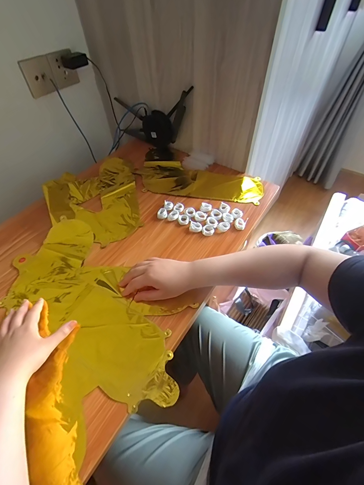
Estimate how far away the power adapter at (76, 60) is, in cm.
72.2
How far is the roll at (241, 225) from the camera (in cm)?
59.6
